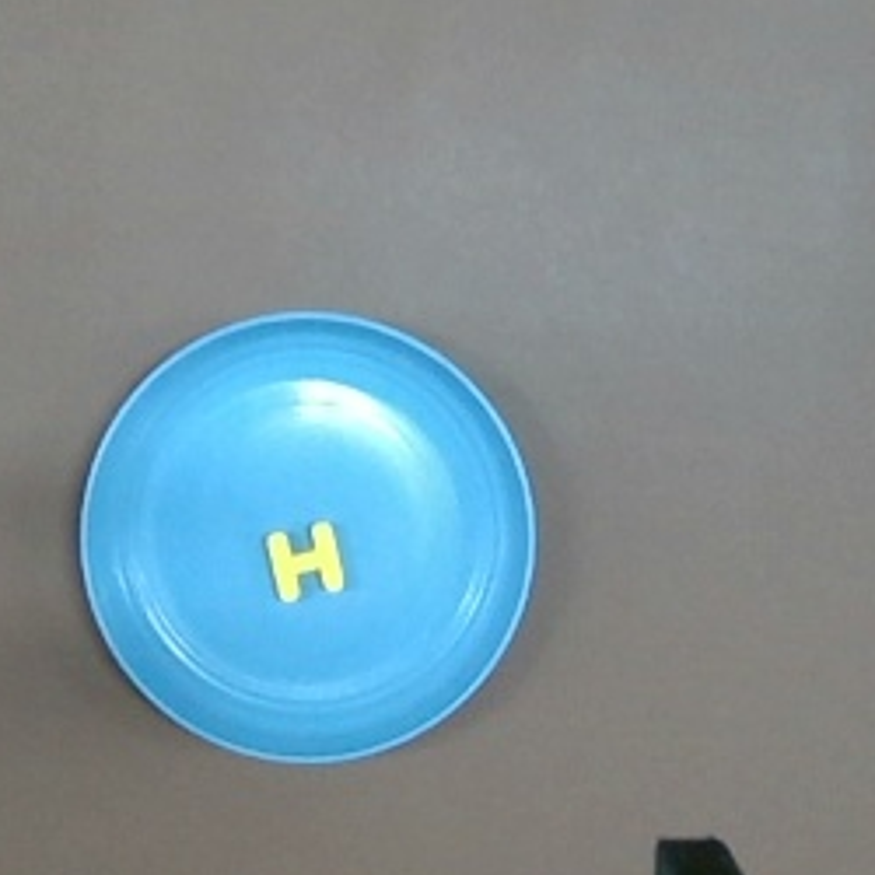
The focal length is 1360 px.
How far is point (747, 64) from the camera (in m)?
0.610
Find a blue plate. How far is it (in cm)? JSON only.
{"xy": [309, 523], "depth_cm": 60.6}
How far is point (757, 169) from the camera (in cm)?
61.1
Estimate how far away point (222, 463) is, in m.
0.604
